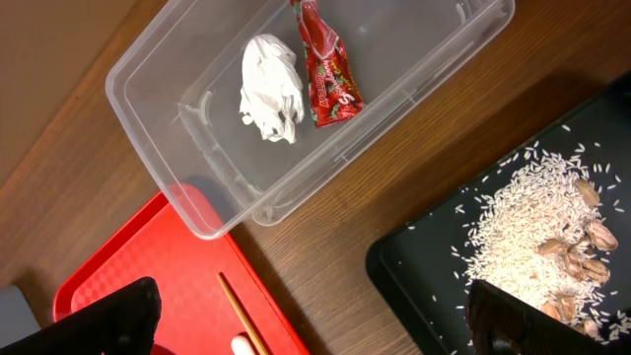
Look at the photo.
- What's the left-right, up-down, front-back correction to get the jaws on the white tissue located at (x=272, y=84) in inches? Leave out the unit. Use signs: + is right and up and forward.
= (-1.6, 0.9, 9.9)
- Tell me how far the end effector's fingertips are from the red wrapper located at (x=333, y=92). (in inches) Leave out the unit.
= 9.5
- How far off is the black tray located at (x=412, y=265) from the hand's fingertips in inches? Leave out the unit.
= 9.3
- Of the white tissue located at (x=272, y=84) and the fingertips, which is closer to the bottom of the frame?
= the fingertips
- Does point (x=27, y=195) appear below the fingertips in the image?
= no
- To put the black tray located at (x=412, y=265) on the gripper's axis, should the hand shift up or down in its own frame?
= down
